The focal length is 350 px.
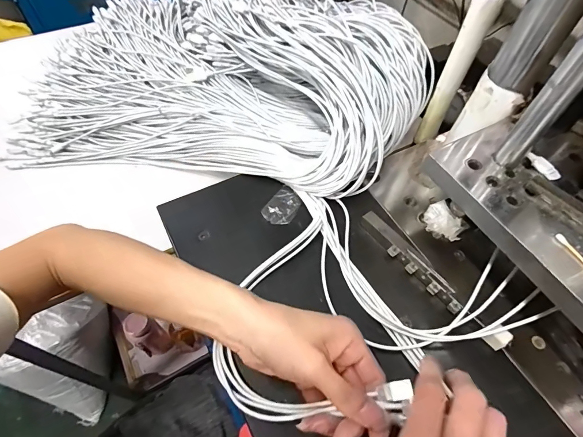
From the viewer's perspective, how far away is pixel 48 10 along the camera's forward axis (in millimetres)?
900

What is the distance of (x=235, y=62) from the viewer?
0.550m

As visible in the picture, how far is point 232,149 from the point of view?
488 mm

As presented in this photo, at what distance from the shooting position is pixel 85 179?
1.769 feet

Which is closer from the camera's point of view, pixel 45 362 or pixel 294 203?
pixel 294 203

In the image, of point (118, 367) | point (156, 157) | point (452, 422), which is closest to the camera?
point (452, 422)

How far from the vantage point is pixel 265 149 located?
0.476m

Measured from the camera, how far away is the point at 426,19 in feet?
6.375

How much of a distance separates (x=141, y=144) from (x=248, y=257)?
0.268m

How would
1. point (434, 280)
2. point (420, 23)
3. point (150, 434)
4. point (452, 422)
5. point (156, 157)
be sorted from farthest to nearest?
point (420, 23) → point (156, 157) → point (150, 434) → point (434, 280) → point (452, 422)

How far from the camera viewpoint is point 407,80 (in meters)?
0.438

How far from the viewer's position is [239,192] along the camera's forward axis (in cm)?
46.9

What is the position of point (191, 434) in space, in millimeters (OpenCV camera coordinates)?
(-127, 277, 448)

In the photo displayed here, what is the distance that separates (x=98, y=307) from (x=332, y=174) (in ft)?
2.853

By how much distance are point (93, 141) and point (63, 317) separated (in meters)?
0.596

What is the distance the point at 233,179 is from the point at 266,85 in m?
0.206

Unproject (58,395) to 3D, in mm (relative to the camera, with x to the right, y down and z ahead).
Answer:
(-659, 503, 994)

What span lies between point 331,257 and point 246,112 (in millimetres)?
252

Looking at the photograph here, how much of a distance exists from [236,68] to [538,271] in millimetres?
479

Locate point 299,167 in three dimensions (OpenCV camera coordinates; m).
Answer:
(0.011, -0.067, 0.457)

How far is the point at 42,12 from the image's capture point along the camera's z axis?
35.60 inches

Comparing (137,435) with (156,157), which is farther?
(156,157)

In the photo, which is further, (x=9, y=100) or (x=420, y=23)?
(x=420, y=23)
